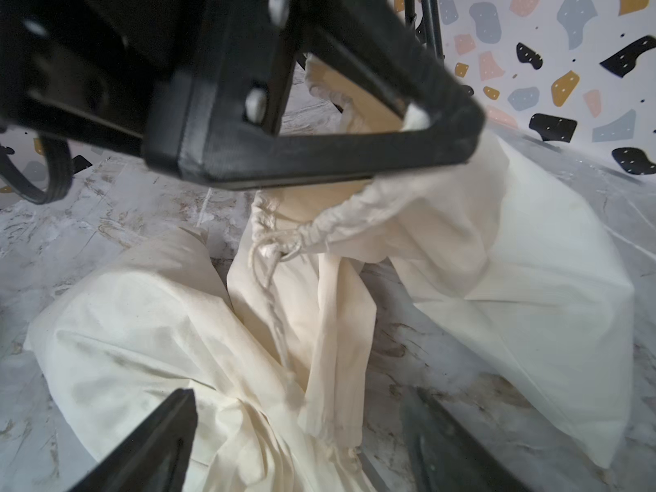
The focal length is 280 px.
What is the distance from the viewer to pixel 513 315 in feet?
0.633

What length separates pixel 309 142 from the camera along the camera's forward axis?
0.224ft

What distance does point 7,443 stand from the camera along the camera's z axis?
0.713 ft

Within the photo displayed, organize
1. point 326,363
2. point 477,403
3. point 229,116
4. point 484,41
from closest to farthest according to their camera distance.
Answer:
point 229,116 < point 326,363 < point 477,403 < point 484,41

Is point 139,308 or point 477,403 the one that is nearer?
point 139,308

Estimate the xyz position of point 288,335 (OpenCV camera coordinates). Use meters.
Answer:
(-0.032, 0.067, 0.219)

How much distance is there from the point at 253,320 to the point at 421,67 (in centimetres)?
19.0

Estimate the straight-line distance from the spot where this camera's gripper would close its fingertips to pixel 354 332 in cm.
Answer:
11.6

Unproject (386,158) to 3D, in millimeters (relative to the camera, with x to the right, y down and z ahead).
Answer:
(16, -22, 77)

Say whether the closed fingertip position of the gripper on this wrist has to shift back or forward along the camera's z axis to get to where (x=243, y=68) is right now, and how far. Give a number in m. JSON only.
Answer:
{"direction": "back", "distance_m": 0.033}

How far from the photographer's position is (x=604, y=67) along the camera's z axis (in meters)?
0.380

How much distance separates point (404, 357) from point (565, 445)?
120mm

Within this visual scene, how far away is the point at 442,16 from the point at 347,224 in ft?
1.760

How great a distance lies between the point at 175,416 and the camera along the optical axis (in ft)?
0.252

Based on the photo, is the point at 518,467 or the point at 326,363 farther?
the point at 518,467

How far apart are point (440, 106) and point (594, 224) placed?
0.183 m

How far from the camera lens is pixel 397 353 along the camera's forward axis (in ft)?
0.853

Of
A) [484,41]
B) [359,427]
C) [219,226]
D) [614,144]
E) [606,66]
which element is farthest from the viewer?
[484,41]

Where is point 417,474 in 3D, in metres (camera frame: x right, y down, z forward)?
(0.029, 0.071, 0.095)

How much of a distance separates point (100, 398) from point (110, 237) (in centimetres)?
23.6

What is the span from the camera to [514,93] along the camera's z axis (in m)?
0.460

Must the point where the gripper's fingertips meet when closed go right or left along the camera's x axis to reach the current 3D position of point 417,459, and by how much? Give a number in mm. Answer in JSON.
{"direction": "right", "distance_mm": 38}

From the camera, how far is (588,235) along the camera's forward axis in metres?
0.192

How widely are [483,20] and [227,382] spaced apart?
0.564 m

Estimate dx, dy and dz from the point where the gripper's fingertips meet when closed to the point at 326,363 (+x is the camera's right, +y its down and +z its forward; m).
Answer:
(0.008, 0.017, 0.075)

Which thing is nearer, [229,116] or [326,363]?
[229,116]

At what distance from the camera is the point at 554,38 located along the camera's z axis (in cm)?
39.6
